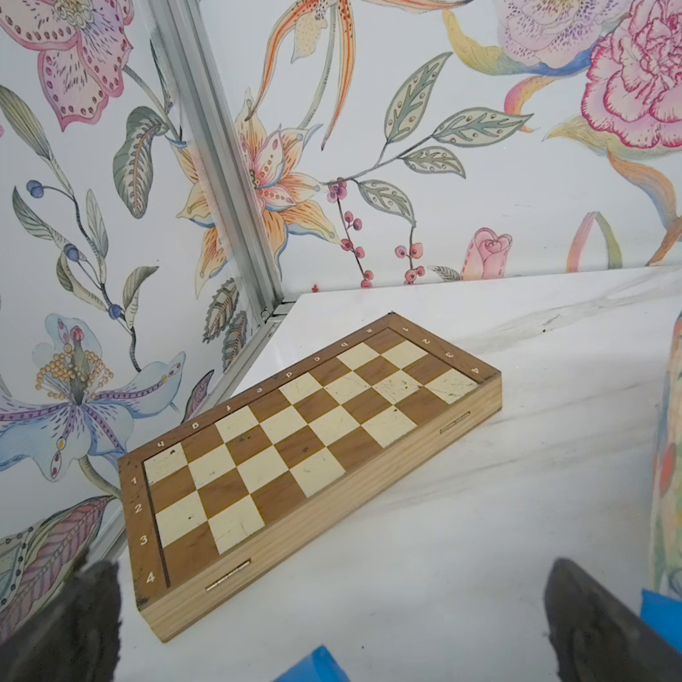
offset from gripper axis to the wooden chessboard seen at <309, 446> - Left 1.5 centimeters, then down 8.5 centimeters
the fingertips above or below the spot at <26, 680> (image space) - Above
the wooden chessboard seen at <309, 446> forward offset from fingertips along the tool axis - 14.7 centimeters
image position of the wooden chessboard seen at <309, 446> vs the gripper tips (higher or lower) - Higher
